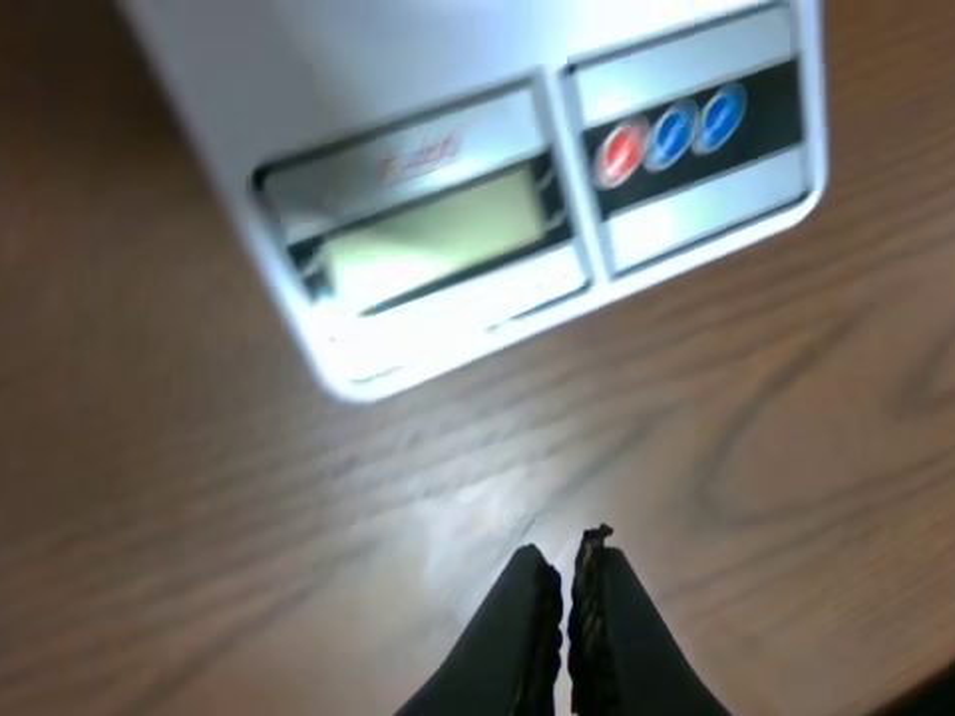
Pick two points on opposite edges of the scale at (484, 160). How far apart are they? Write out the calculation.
Real span ≈ 15.7 cm
Edge pixels: (221, 200), (816, 200)
Span in pixels = 816 - 221 = 595 px
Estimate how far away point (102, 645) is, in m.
0.174
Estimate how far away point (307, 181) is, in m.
0.139
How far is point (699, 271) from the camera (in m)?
0.203
